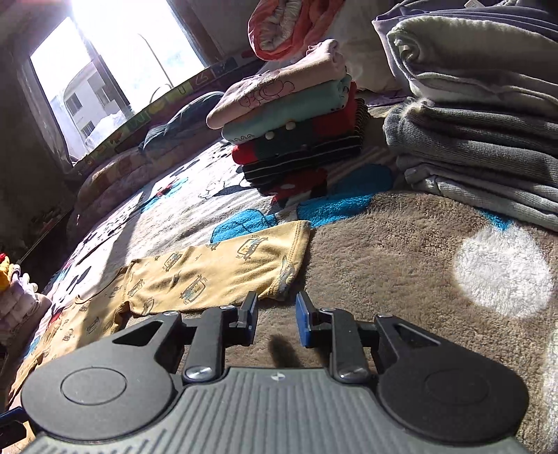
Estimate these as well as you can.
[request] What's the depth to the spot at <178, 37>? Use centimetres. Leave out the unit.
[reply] 132.8
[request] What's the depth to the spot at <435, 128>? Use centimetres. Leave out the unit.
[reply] 16.3
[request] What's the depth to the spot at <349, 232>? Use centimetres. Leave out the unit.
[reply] 18.0
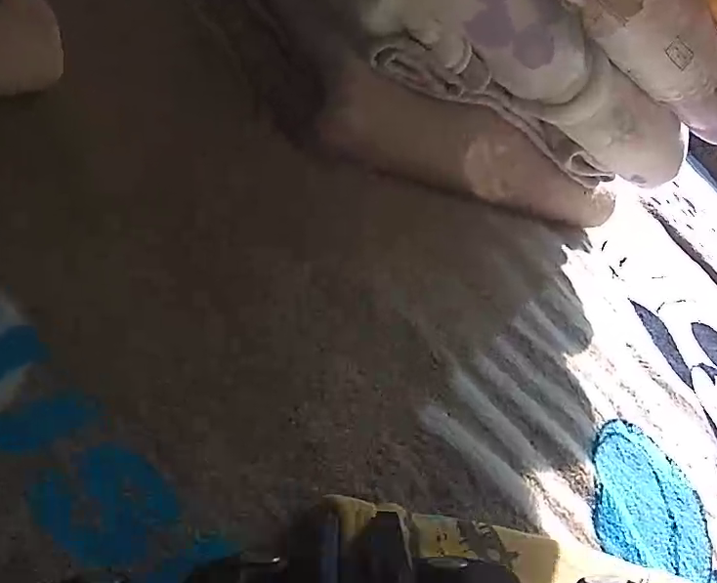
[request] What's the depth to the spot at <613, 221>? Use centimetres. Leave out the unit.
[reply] 49.2
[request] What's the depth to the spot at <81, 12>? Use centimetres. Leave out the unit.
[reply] 25.6
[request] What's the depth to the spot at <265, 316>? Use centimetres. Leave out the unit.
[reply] 19.7
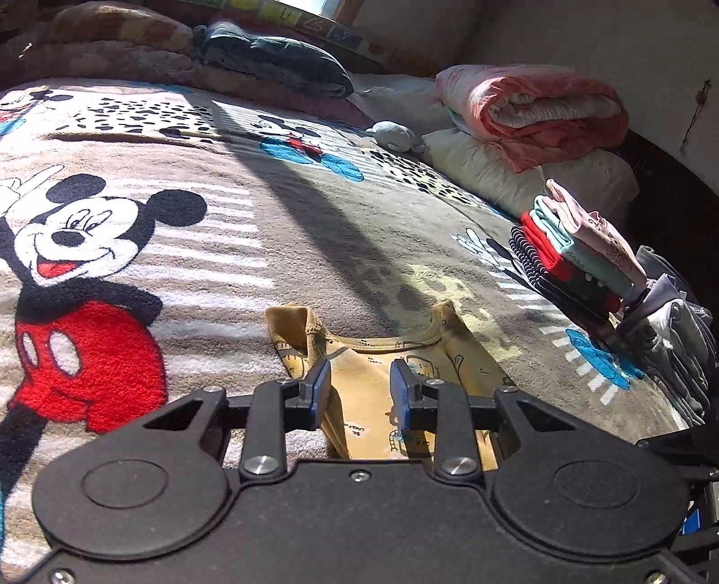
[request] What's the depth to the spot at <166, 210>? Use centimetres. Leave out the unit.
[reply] 23.0
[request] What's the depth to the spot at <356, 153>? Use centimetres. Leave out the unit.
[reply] 68.1
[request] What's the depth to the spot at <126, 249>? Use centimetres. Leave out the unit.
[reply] 17.9
